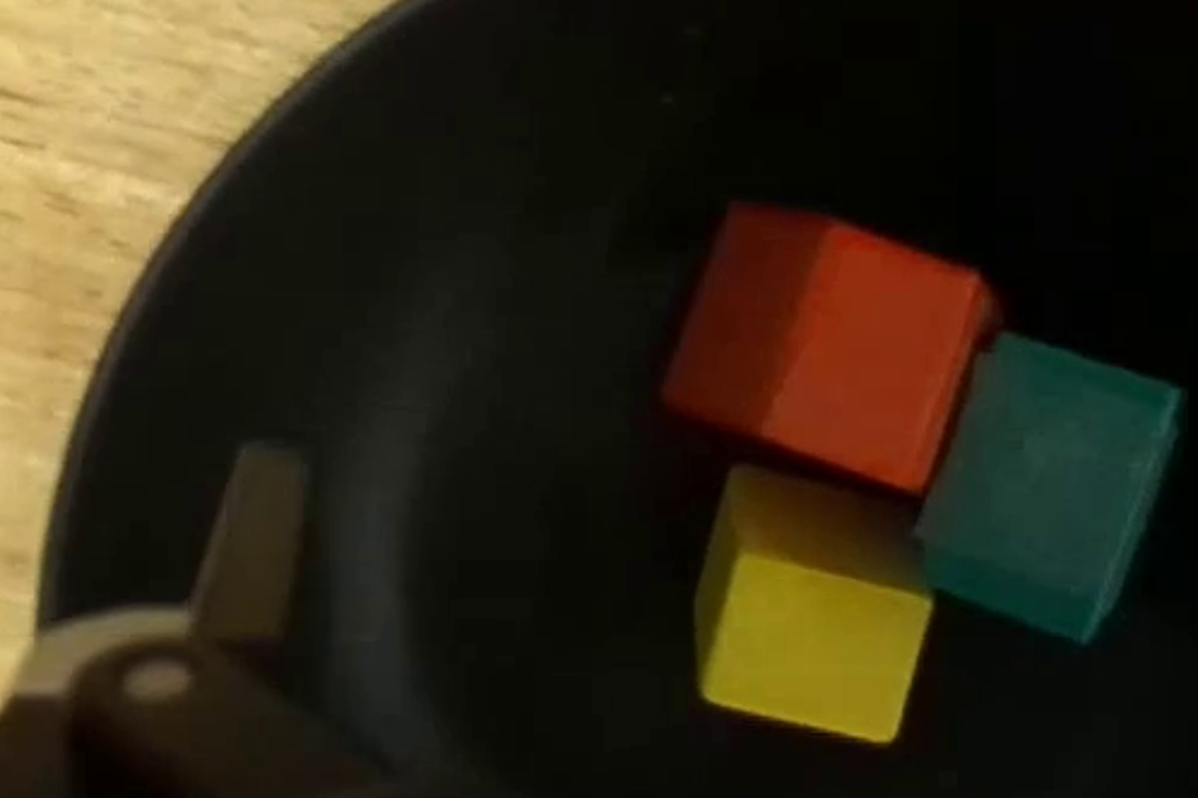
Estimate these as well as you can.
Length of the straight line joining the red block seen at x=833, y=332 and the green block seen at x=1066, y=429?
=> roughly 3.1 cm
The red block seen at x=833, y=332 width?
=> roughly 3.7 cm
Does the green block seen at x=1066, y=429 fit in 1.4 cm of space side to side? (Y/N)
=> N
